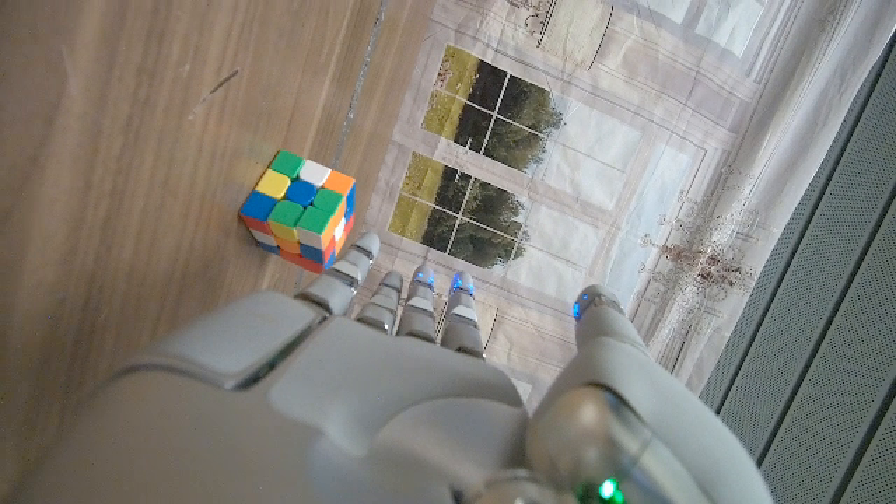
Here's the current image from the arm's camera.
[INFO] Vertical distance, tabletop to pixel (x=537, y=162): 0.281 meters
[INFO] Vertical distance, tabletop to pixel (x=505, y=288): 0.315 meters
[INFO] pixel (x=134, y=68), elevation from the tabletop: 0.000 meters
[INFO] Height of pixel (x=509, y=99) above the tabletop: 0.187 meters
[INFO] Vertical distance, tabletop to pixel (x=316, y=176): 0.031 meters
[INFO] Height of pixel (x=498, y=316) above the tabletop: 0.323 meters
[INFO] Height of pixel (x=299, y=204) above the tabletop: 0.031 meters
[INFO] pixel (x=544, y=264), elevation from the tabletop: 0.372 meters
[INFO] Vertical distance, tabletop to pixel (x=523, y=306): 0.364 meters
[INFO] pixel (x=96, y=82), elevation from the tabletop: 0.000 meters
